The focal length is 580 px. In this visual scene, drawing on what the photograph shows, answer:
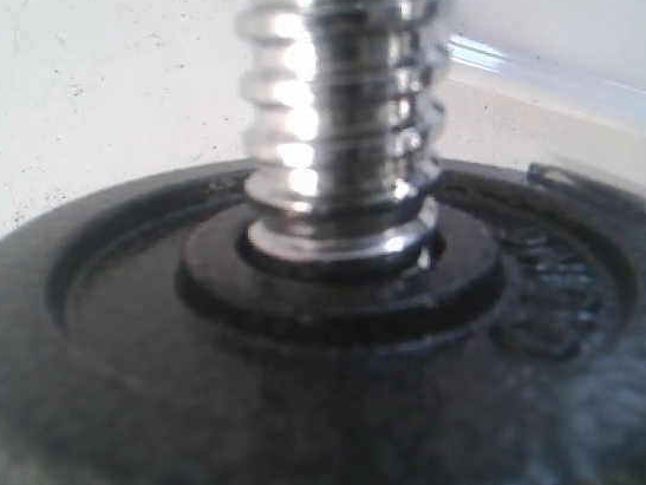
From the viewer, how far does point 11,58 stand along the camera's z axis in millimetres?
215

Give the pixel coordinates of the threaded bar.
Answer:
[344, 116]

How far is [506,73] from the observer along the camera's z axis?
22.2 cm

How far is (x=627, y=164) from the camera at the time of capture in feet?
0.726

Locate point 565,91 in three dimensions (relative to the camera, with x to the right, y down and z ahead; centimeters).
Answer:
(9.3, -5.8, 22.2)

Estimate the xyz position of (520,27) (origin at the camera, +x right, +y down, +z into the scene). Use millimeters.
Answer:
(77, -84, 225)

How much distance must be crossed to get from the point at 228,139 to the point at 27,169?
0.072 metres

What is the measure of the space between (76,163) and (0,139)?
2.8 centimetres

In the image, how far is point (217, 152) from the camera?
0.215m

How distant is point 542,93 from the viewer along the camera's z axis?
221 millimetres

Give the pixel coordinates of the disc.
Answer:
(332, 423)

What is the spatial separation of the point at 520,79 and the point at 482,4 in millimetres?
34

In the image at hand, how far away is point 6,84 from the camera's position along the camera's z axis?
0.703ft

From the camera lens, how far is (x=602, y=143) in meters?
0.222

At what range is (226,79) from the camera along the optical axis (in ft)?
0.719
